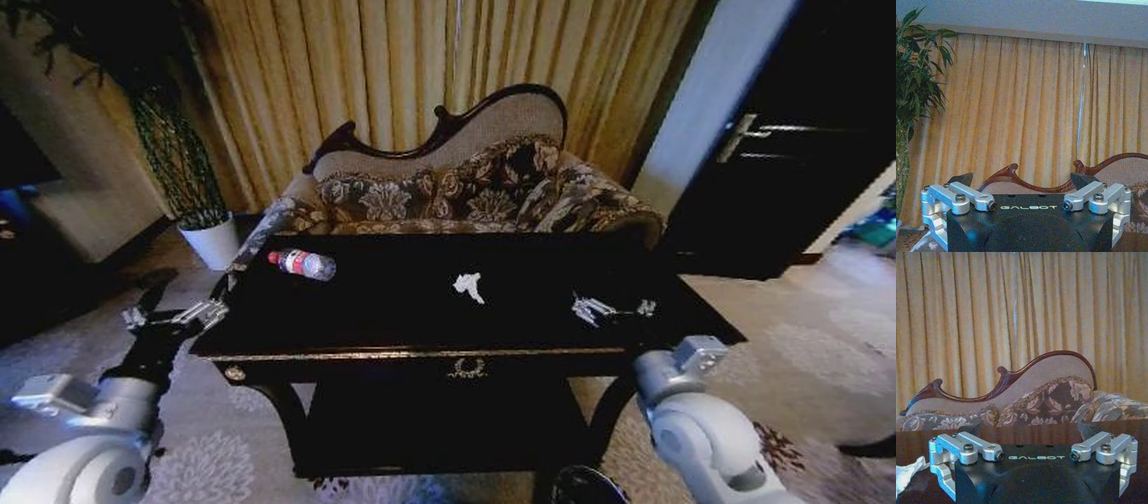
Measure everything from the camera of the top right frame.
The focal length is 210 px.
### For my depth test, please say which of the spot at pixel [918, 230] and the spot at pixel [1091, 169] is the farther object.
spot at pixel [918, 230]

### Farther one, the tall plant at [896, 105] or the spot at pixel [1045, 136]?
spot at pixel [1045, 136]

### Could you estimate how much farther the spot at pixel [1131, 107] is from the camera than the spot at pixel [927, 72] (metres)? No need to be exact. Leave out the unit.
0.7

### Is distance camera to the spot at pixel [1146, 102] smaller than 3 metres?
Yes.

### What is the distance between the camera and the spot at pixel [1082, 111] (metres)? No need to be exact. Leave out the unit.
2.4

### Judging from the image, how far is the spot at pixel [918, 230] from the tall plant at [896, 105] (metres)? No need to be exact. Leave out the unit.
1.5

